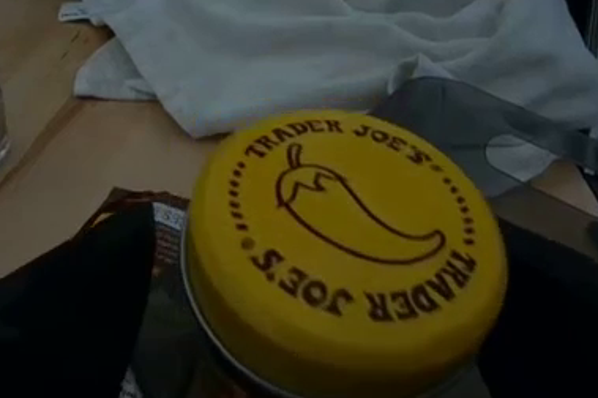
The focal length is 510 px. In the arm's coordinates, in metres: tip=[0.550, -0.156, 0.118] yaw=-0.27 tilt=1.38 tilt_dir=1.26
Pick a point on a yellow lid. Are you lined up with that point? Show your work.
Yellow lid: pixel (344, 245)
Going straight down, the gripper lands at: (297, 226)
Offset right in the image ≈ -0.001 m
Offset up in the image ≈ -0.029 m
Image right, in the arm's axes = (cos(yaw), sin(yaw)) = (cos(-0.27), sin(-0.27)) = (0.964, -0.267)
Image up, in the arm's axes = (-sin(yaw), cos(yaw)) = (0.267, 0.964)
Move = offset right · image right + offset up · image up = -0.001 · (0.964, -0.267) + (-0.029) · (0.267, 0.964) = (-0.009, -0.028) m
Goal = tip + move = (0.550, -0.156) + (-0.009, -0.028) = (0.541, -0.184) m
Length of the move = √((-0.009)² + (-0.028)²) = 0.029 m
Lined up (within 0.02 m)? 0.029 ≥ 0.02, so no
